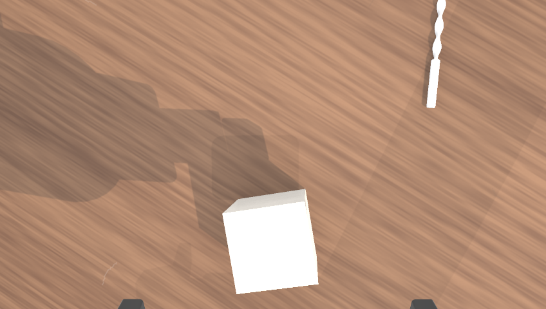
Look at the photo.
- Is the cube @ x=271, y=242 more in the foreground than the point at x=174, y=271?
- yes
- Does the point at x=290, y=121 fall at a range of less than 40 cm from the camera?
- yes
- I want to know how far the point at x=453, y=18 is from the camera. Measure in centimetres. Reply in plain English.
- The range from the camera to the point at x=453, y=18 is 18.3 cm.
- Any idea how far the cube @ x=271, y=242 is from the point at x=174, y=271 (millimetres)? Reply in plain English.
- Measured in 3D, the distance from the cube @ x=271, y=242 to the point at x=174, y=271 is 78 mm.
